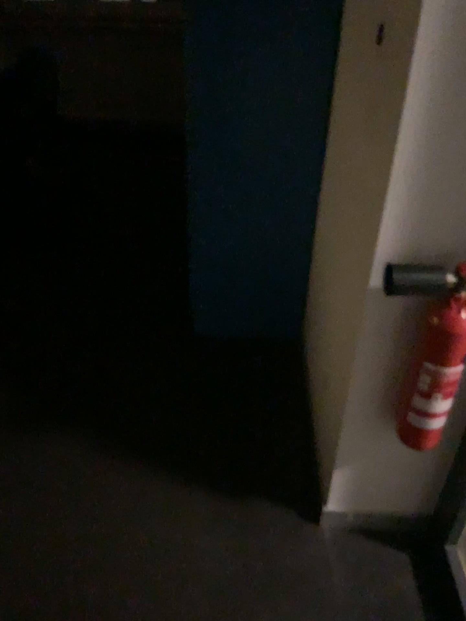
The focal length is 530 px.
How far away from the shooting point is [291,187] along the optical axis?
2006 millimetres

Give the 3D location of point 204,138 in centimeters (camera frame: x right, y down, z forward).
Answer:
(-10, -60, 192)

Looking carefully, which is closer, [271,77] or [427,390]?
[427,390]

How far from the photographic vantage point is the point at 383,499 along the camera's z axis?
1.55 m

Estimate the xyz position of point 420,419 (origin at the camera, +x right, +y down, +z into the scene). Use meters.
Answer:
(0.44, 0.27, 1.23)

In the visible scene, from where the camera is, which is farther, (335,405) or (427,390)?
(335,405)

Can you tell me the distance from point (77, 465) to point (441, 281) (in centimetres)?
131

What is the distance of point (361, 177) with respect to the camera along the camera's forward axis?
127cm

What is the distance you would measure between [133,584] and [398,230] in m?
1.15

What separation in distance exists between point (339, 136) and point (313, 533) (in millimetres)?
1201

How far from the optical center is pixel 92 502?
1646 mm

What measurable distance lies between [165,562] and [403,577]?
26.1 inches

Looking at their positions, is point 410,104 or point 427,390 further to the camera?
point 427,390

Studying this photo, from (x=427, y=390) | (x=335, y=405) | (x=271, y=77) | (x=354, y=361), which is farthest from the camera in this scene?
(x=271, y=77)

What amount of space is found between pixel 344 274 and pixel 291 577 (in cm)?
85

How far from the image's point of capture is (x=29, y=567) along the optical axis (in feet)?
4.82

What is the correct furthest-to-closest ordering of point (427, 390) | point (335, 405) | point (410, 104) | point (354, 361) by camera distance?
point (335, 405)
point (354, 361)
point (427, 390)
point (410, 104)

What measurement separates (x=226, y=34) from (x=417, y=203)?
1.03 metres

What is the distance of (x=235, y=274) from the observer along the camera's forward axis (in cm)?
223

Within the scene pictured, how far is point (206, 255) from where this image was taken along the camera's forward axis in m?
2.18

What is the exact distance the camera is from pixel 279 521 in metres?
1.61

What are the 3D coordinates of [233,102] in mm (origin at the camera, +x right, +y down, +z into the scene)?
(3, -703, 1845)

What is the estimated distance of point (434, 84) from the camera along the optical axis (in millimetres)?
932
